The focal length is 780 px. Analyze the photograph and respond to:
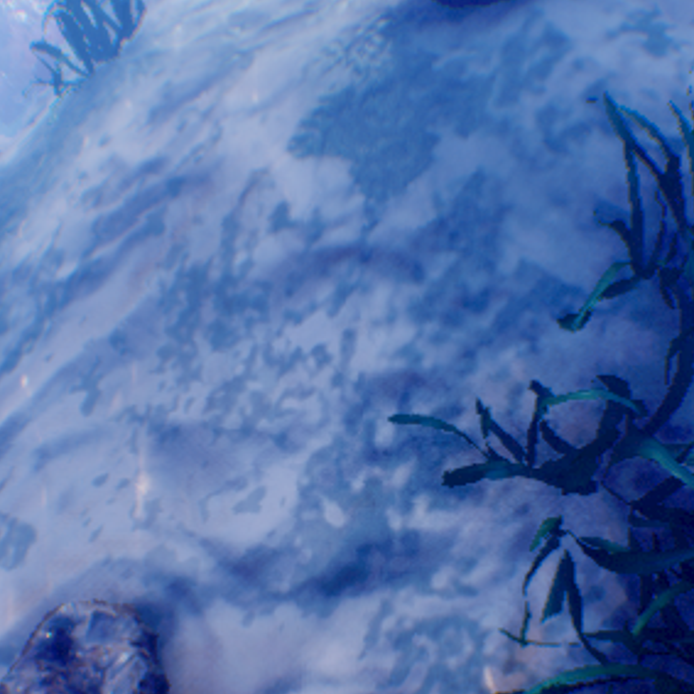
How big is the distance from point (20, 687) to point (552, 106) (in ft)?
15.7

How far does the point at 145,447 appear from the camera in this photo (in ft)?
17.1

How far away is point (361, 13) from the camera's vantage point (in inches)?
255

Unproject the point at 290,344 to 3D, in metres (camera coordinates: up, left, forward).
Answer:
(-0.02, 0.36, 5.16)

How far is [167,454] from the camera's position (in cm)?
511

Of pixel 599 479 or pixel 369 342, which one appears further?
pixel 369 342

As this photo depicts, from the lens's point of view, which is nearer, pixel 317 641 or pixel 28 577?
pixel 317 641

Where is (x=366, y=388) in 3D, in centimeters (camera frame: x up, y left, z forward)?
(-29, -12, 483)

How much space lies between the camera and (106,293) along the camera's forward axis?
6.11m

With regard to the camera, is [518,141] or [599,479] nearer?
[599,479]

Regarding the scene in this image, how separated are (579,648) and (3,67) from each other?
654 inches

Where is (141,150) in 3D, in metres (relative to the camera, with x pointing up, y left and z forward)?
(1.55, 1.69, 6.82)

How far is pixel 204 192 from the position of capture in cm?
609

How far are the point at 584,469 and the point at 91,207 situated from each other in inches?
188

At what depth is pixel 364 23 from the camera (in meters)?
6.34

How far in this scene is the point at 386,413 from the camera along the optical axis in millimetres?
4716

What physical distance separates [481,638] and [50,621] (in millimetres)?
2471

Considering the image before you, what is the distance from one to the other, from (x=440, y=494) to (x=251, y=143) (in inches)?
123

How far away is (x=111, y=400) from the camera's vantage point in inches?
218

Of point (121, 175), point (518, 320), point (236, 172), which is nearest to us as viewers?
point (518, 320)

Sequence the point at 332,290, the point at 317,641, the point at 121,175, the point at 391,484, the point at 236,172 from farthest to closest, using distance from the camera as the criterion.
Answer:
the point at 121,175 > the point at 236,172 > the point at 332,290 > the point at 391,484 > the point at 317,641

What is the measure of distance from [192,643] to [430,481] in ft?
5.40

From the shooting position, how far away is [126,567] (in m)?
4.77
